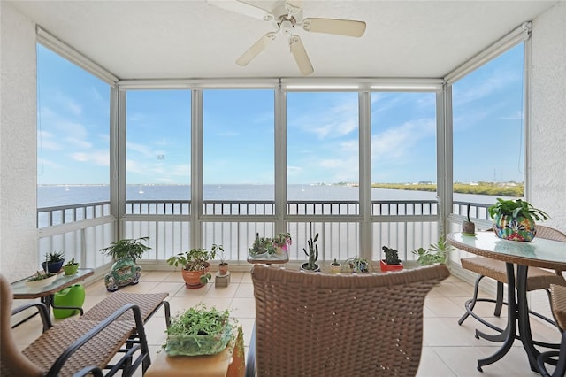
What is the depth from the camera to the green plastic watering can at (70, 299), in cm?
209.6
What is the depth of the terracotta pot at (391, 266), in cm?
275.1
